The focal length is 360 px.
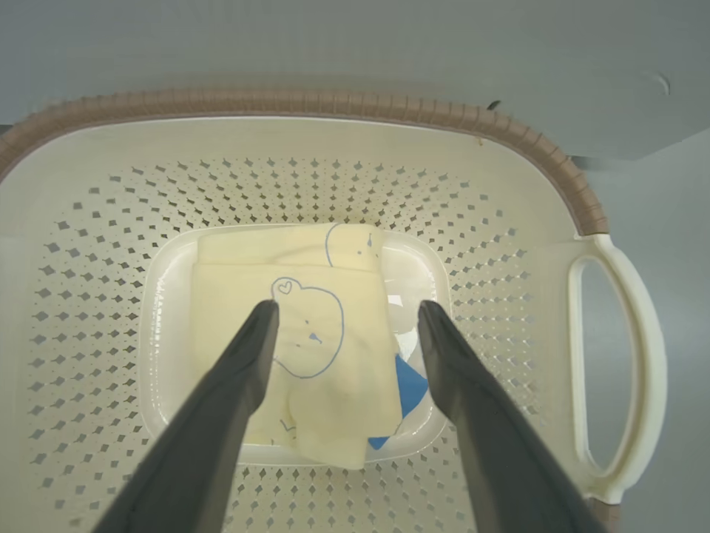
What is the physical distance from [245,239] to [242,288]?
0.03m

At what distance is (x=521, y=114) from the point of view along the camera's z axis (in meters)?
0.24

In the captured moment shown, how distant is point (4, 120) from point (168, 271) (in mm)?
164

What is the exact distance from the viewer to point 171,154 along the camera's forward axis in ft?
0.61

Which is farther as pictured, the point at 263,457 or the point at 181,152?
the point at 263,457

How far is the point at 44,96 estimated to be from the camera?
0.713ft

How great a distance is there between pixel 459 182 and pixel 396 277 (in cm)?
9.2

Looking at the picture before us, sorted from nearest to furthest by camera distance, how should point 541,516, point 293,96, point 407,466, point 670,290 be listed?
1. point 541,516
2. point 293,96
3. point 407,466
4. point 670,290

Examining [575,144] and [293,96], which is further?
[575,144]

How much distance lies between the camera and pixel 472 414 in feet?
0.23

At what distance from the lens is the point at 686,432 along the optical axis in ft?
1.11

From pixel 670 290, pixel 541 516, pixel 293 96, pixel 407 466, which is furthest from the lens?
pixel 670 290

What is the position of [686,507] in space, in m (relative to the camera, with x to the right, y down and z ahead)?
(0.315, 0.229, 0.333)

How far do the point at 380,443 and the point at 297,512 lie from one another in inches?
2.70

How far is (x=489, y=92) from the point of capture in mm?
219

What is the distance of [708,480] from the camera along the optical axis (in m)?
0.34

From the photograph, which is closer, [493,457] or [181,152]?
[493,457]

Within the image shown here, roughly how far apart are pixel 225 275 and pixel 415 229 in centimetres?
12.8

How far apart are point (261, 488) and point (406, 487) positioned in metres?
0.09

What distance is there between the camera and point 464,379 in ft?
0.25

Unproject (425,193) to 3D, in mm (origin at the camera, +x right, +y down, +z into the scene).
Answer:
(40, -41, 205)

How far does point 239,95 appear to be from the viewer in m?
0.16

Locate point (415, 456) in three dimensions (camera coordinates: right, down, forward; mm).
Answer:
(39, 123, 236)
